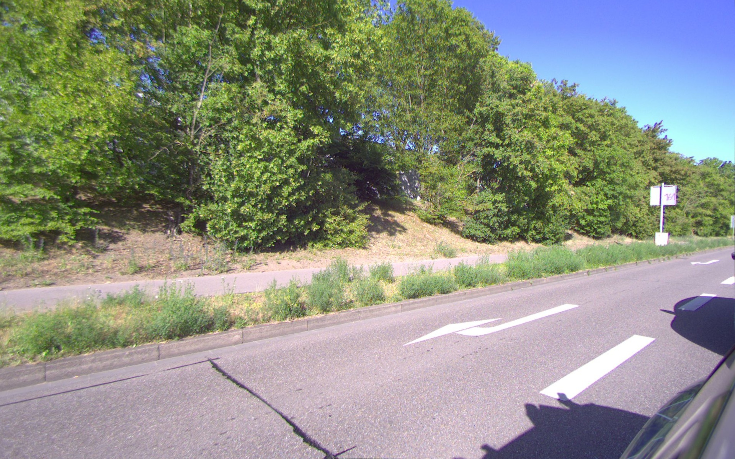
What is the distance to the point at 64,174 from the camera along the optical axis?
867 cm

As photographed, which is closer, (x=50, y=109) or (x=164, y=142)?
(x=50, y=109)

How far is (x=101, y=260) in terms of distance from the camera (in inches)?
326

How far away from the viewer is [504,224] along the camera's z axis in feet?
61.0

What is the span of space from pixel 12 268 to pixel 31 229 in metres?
0.88

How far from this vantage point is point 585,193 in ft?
73.8

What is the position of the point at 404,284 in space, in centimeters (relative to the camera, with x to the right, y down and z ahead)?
(81, 111, 735)

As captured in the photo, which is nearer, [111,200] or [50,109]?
[50,109]

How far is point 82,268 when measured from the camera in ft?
25.5

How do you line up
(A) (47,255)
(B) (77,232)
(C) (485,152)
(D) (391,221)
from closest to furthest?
(A) (47,255) → (B) (77,232) → (D) (391,221) → (C) (485,152)

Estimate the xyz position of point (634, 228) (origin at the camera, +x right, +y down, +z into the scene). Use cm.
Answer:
(2429, 31, 3402)

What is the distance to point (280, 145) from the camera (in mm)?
10792

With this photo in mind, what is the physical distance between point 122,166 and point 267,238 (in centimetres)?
407

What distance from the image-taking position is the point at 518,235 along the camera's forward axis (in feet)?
70.7

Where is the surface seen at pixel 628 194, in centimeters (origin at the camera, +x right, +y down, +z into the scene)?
(1961, -217, 2810)

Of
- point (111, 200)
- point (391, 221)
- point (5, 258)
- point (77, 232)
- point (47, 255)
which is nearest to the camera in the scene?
point (5, 258)

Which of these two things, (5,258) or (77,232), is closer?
(5,258)

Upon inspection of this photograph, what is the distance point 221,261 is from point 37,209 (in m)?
3.98

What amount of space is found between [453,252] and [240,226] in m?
8.35

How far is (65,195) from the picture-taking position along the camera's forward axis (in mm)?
9290

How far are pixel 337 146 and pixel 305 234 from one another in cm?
559

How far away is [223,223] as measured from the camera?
9.82 m

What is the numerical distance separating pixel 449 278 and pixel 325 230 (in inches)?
242
